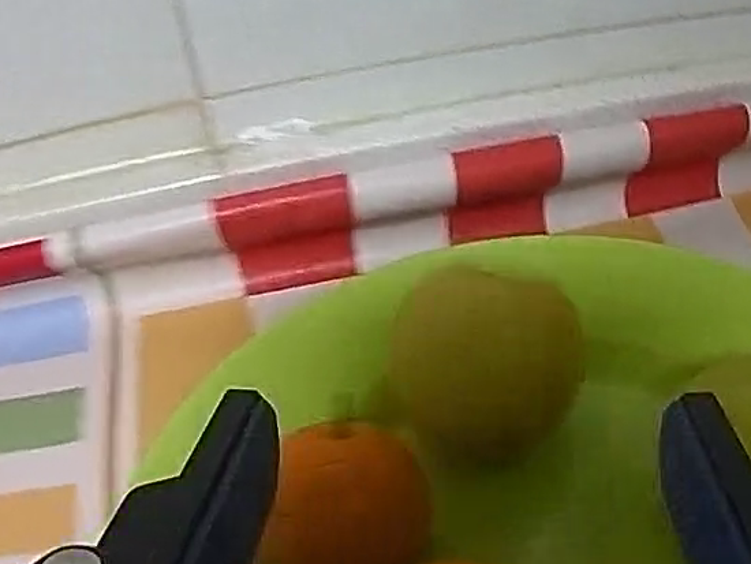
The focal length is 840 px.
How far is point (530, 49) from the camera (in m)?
0.27
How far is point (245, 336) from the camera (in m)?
0.26
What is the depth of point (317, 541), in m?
0.17
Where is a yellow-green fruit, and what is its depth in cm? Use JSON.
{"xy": [486, 362], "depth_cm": 19.7}
